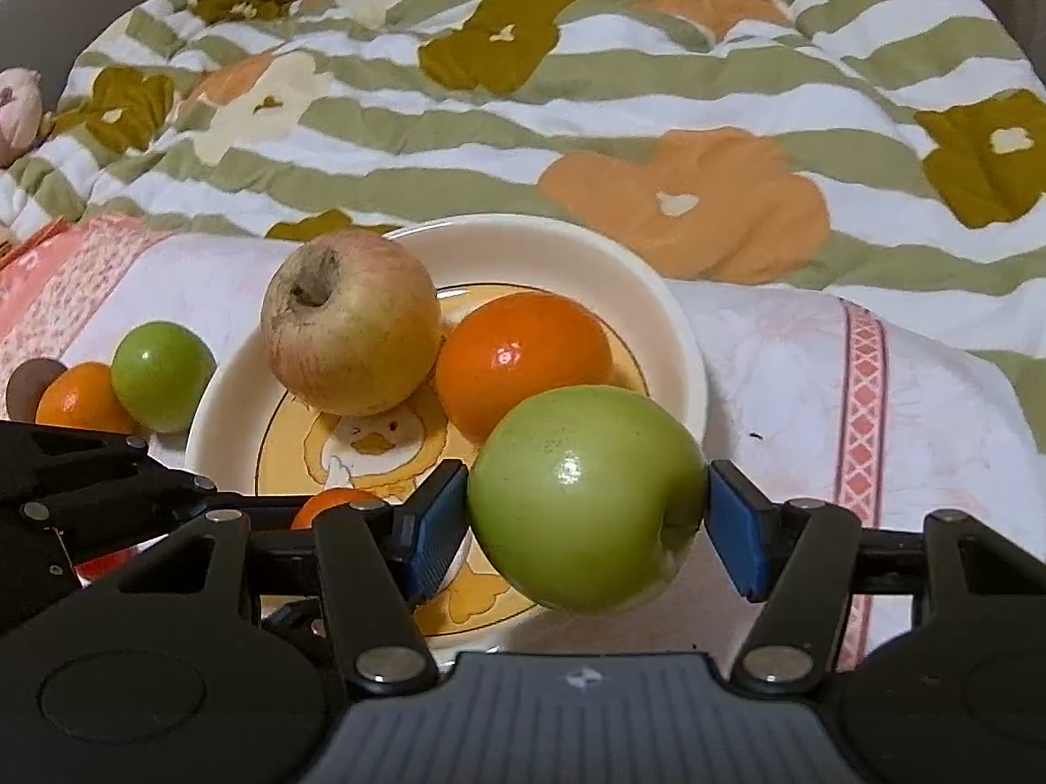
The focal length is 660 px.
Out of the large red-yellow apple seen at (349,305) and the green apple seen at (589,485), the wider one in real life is the large red-yellow apple.
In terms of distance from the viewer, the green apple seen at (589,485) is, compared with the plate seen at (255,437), closer.
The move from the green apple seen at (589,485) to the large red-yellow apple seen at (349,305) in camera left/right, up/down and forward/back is 3in left, 1in up and 4in forward.
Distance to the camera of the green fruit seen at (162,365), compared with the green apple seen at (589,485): farther.
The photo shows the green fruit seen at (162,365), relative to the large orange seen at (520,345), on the left.
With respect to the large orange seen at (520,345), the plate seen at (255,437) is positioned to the left in the frame.
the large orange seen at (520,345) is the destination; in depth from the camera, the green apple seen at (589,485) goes farther
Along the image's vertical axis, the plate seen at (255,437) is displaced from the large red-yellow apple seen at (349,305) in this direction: down.
